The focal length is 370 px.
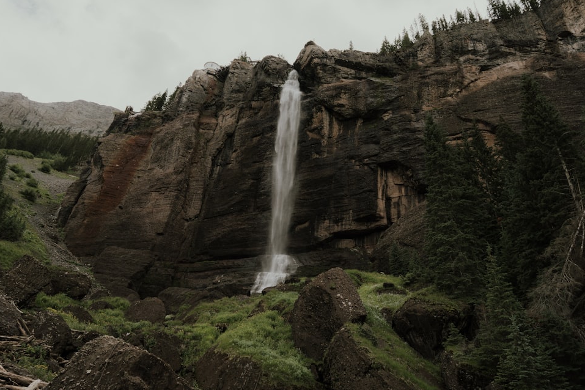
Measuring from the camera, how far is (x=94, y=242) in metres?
42.6

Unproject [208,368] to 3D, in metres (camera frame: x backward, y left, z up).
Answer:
(-13.63, 3.09, -6.34)

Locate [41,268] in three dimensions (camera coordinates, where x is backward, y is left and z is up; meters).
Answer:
(-17.75, 11.92, -3.50)

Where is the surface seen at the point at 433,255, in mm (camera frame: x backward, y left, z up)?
(-21058, -7949, -3404)

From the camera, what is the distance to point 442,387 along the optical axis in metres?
12.5

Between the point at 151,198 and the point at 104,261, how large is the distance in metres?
9.58

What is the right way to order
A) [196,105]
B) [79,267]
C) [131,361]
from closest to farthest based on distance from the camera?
[131,361] < [79,267] < [196,105]

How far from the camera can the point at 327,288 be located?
15.3 metres

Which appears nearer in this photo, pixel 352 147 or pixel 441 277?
pixel 441 277

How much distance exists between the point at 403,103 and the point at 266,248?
21.5 m

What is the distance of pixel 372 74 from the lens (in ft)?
154

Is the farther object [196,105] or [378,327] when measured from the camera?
[196,105]

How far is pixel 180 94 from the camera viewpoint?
55938mm

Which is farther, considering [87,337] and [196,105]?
[196,105]

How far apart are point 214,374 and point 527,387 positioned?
31.5ft

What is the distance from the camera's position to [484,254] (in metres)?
21.0

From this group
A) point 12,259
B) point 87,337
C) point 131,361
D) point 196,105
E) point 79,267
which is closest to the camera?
point 131,361

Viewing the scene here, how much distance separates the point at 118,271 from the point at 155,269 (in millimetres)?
3541

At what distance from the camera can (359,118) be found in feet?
138

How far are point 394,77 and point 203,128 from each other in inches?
1017

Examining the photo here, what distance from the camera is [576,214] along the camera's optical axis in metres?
15.1

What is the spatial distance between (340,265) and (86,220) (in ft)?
102

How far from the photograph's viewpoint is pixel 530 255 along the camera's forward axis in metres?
17.1
